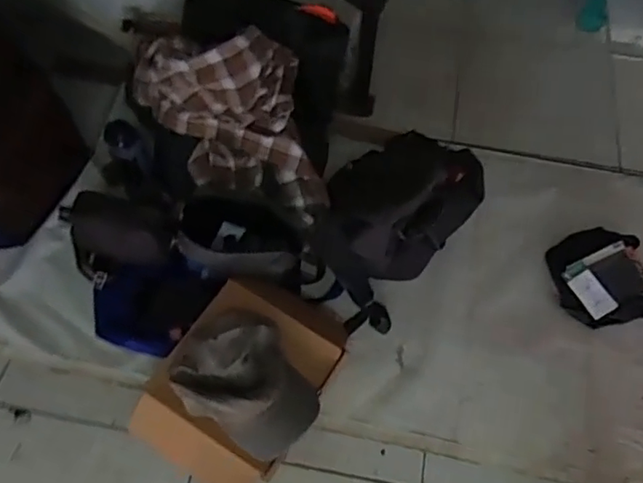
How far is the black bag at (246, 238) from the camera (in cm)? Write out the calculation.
Opposite edges: (175, 238), (300, 260)
Real size ≈ 26.0 cm
Apparent size = √((300 − 175)² + (260 − 238)²) = 127 px
Focal length ≈ 580 px
Distance = focal length × real size ÷ apparent size = 580 × 26.0 ÷ 127 = 118.7 cm
